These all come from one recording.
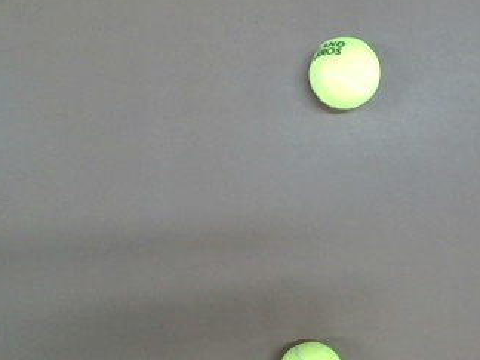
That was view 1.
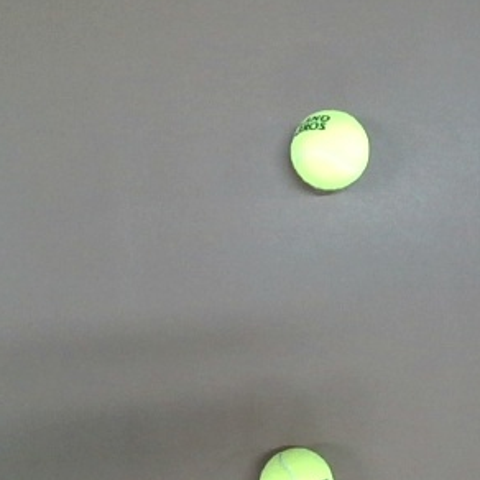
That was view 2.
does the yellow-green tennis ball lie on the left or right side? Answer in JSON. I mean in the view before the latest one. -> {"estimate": "right"}
